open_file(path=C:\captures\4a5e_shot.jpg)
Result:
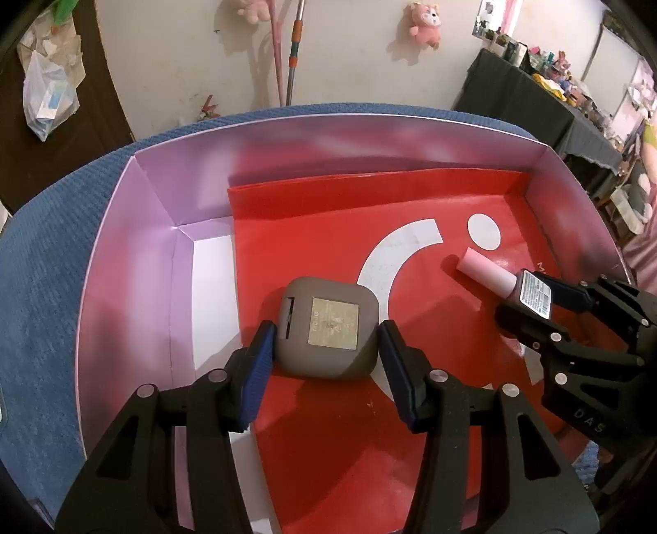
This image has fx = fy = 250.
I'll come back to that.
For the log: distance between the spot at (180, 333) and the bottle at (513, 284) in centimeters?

The distance is about 20.4 centimetres.

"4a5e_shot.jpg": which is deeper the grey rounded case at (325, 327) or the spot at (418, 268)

The farther one is the spot at (418, 268).

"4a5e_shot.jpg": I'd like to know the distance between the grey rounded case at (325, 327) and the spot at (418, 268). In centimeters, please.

Best guess: 7.6 centimetres.

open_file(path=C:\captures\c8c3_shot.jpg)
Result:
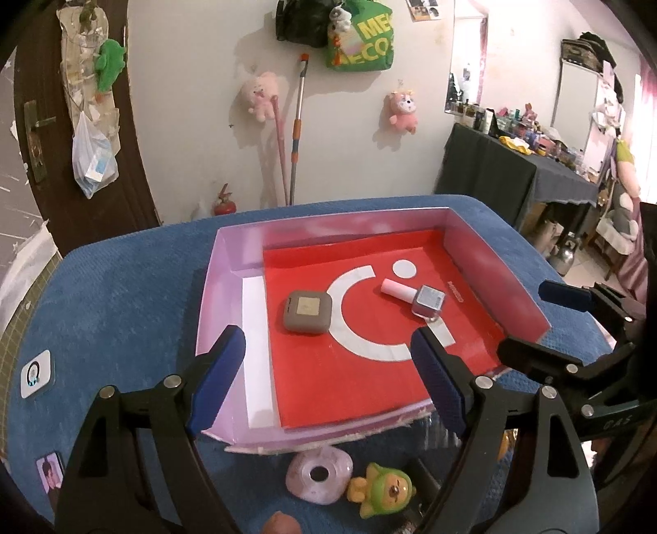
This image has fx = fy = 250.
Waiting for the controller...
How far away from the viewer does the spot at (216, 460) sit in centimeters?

The depth is 14.9 centimetres.

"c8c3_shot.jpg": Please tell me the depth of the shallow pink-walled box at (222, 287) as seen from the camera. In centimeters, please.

26.3 centimetres, roughly.

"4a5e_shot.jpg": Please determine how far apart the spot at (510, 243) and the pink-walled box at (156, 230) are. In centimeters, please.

~25.2 centimetres

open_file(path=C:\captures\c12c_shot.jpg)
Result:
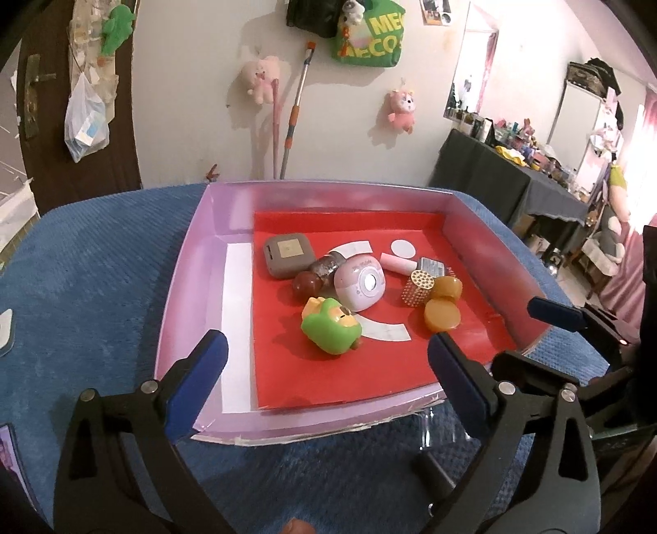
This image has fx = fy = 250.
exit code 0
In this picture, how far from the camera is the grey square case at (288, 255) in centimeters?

The grey square case at (288, 255) sits about 24.2 centimetres away.

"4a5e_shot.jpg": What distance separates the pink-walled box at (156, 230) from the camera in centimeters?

Roughly 12.7 centimetres.

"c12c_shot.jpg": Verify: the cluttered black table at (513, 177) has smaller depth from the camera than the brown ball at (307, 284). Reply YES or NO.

NO

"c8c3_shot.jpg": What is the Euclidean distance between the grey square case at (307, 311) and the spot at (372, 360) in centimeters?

8.1 centimetres or so.

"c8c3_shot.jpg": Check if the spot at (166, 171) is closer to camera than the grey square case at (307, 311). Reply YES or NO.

NO

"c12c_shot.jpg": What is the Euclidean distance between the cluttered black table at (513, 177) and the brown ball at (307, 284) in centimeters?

I'd say 123.7 centimetres.

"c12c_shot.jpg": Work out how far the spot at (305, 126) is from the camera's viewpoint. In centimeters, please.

It's about 115.5 centimetres away.

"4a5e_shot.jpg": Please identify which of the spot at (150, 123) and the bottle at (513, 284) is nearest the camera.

That would be the bottle at (513, 284).

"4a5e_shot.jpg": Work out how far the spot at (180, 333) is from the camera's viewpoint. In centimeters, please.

Depth: 12.2 centimetres.

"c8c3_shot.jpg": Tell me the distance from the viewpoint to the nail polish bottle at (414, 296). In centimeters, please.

Estimated at 27.0 centimetres.

